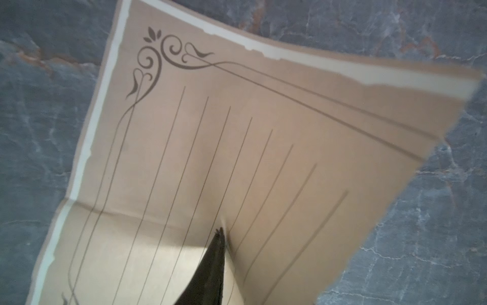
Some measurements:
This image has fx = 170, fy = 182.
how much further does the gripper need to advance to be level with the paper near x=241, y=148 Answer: 1.7 centimetres
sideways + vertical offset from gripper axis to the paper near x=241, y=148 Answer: 0.1 centimetres to the left and 4.6 centimetres up
